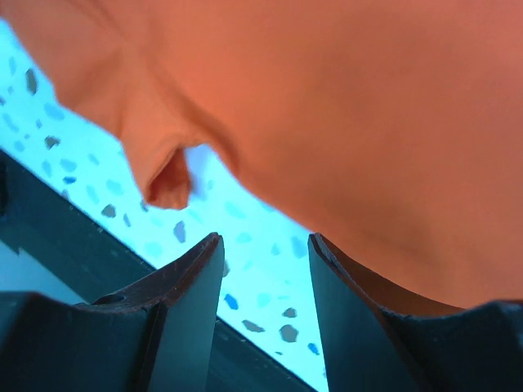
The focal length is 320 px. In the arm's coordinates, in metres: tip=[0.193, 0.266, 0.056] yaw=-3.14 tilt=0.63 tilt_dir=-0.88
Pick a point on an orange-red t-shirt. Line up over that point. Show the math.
Orange-red t-shirt: pixel (368, 116)
Going straight down, the gripper lands at: (299, 203)
Gap right in the image ≈ 0.033 m
Gap up in the image ≈ 0.053 m
Image right, in the arm's axes = (cos(yaw), sin(yaw)) = (cos(-3.14), sin(-3.14)) = (-1.000, -0.002)
Image up, in the arm's axes = (-sin(yaw), cos(yaw)) = (0.002, -1.000)
Move = gap right · image right + gap up · image up = 0.033 · (-1.000, -0.002) + 0.053 · (0.002, -1.000) = (-0.033, -0.053) m
Goal = tip + move = (0.193, 0.266) + (-0.033, -0.053) = (0.160, 0.213) m
Length of the move = √((-0.033)² + (-0.053)²) = 0.062 m
Lined up before moving (within 0.02 m)? 0.062 ≥ 0.02, so no
